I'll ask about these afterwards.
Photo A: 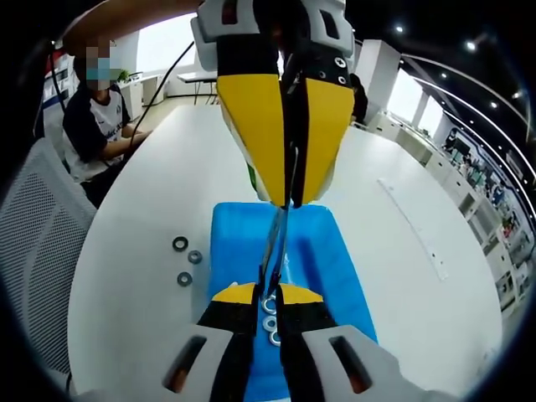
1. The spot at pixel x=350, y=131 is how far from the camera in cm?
The spot at pixel x=350, y=131 sits about 67.4 centimetres away.
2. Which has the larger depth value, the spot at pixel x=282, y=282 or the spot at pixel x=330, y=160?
Probably the spot at pixel x=282, y=282.
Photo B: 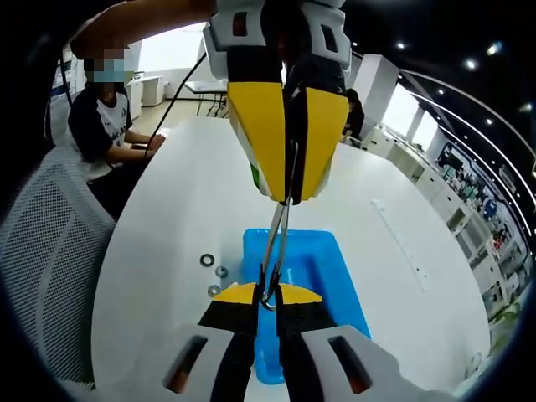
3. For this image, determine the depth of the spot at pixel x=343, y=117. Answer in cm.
Estimated at 6.5 centimetres.
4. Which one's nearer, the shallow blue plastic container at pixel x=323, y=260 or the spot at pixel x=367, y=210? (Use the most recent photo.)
The shallow blue plastic container at pixel x=323, y=260 is in front.
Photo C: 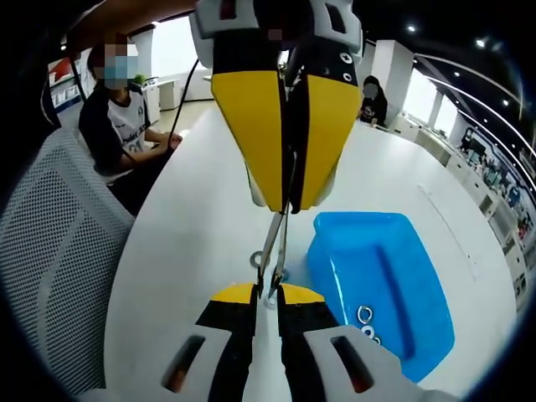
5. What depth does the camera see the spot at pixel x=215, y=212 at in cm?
I'd estimate 20.5 centimetres.
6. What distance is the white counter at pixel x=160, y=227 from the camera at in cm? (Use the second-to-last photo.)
Estimated at 22.4 centimetres.
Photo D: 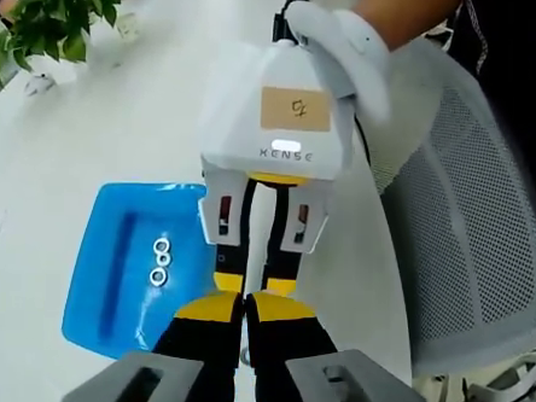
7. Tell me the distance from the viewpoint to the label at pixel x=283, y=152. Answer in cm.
It's 8.7 centimetres away.
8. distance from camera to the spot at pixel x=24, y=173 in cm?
Estimated at 29.9 centimetres.
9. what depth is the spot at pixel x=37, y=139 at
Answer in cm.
Approximately 34.4 centimetres.
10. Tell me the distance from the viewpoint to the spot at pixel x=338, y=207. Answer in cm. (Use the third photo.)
About 23.7 centimetres from the camera.
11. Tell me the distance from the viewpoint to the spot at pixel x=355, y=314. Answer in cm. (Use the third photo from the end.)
The camera is 15.4 centimetres from the spot at pixel x=355, y=314.
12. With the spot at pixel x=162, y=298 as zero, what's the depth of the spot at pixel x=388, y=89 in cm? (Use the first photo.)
285.4 centimetres, approximately.
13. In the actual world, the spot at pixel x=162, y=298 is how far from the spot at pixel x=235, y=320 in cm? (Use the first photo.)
Just about 11.7 centimetres.
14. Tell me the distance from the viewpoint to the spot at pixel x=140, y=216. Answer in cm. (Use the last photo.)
Roughly 26.5 centimetres.
